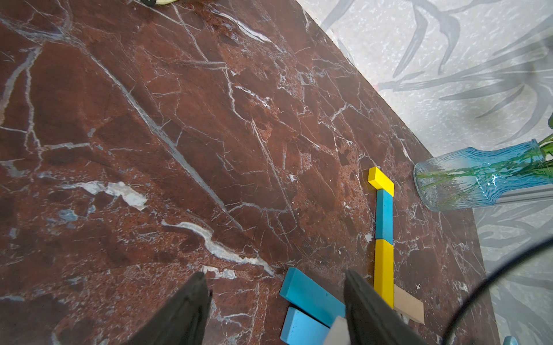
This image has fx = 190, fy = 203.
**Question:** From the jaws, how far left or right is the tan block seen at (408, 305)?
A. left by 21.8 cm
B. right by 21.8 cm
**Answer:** B. right by 21.8 cm

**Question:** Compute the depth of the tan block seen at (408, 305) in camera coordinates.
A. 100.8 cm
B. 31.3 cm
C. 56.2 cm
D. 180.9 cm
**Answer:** B. 31.3 cm

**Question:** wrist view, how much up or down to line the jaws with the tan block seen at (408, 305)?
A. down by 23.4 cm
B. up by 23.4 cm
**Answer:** A. down by 23.4 cm

